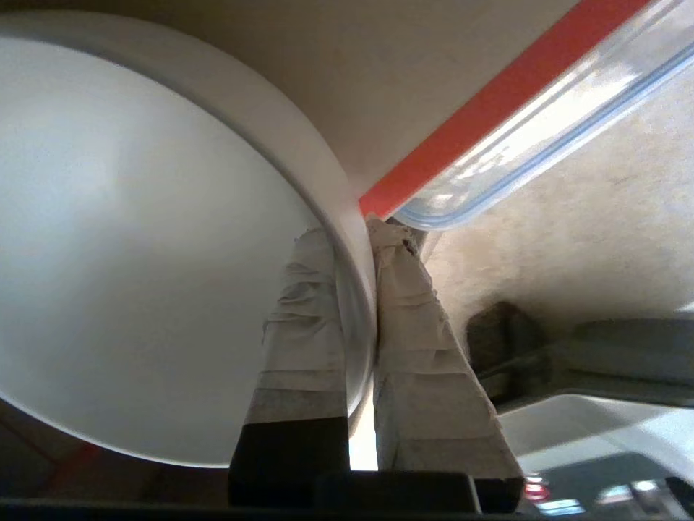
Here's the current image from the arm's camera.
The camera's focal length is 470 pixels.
The depth of point (690, 327) exceeds that of point (549, 446) by 9 centimeters.
Of point (551, 336) and point (532, 469), the shallower in depth is point (532, 469).
The depth of point (562, 489) is 51 centimeters.
